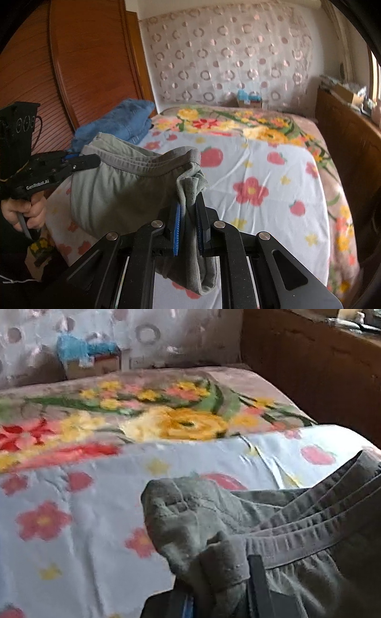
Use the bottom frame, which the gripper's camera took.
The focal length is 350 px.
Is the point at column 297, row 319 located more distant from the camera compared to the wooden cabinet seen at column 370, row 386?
yes

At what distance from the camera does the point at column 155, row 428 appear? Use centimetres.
about 106.2cm

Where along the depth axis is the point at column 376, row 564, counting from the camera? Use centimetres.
about 16.0cm

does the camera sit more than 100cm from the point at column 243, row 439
no

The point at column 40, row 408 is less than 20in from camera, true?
no

